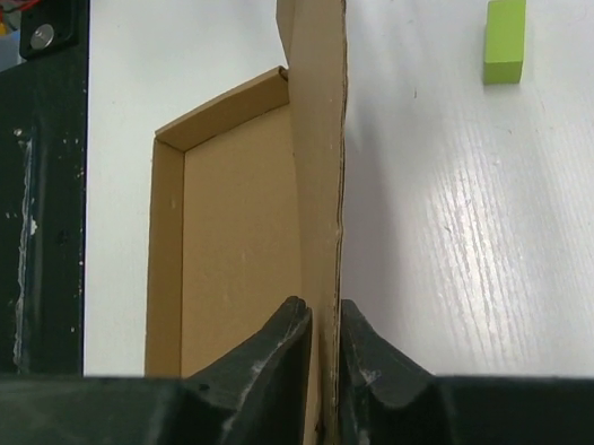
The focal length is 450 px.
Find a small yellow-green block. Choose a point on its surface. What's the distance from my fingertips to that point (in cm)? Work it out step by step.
Where the fingertips would meet: at (317, 309), depth: about 14.9 cm
Small yellow-green block: at (505, 40), depth: about 29.3 cm
Ahead = object depth - fingertip depth = 29.3 - 14.9 = 14.4 cm
Right of the fingertips: about 12.3 cm
Down from the fingertips: about -16.1 cm
Straight-line distance = sqrt(ahead^2 + right^2 + down^2) = sqrt(14.4^2 + 12.3^2 + (-16.1)^2) = 24.9 cm
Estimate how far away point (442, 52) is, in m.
0.331
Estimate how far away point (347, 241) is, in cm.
31.8
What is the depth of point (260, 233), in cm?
30.6
